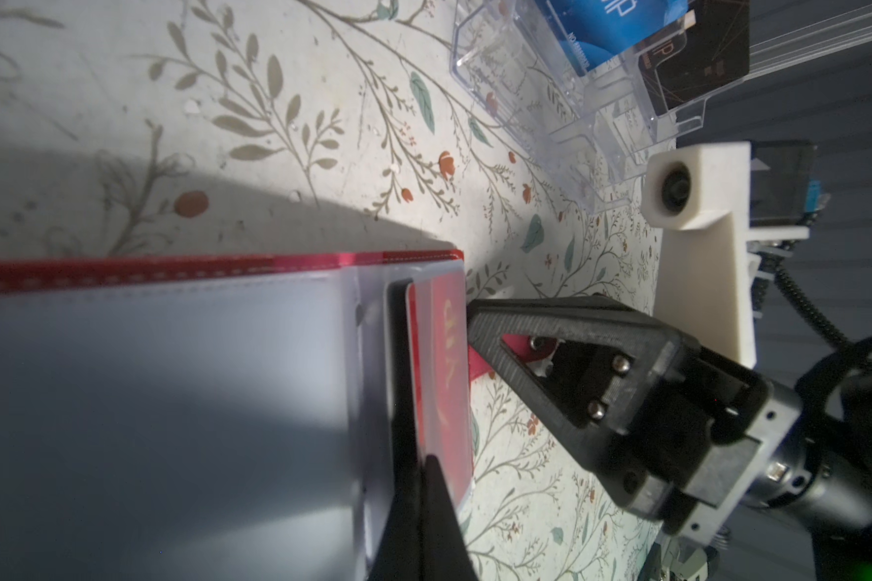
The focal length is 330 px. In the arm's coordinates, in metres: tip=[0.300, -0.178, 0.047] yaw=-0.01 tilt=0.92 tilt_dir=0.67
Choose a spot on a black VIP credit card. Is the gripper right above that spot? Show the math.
Black VIP credit card: at (696, 62)
Going straight down, the gripper lands at: (353, 441)
Offset right in the image: about 0.199 m
Offset up in the image: about 0.189 m
Image right, in the arm's axes = (cos(yaw), sin(yaw)) = (cos(-0.01), sin(-0.01)) = (1.000, -0.010)
Image up, in the arm's axes = (-sin(yaw), cos(yaw)) = (0.010, 1.000)
Move = offset right * image right + offset up * image up = 0.199 * (1.000, -0.010) + 0.189 * (0.010, 1.000) = (0.201, 0.187) m
Target = tip + move = (0.300, -0.178) + (0.201, 0.187) = (0.501, 0.009) m
Length of the move = sqrt(0.201^2 + 0.187^2) = 0.275 m
Lined up (within 0.02 m)? 0.275 >= 0.02, so no
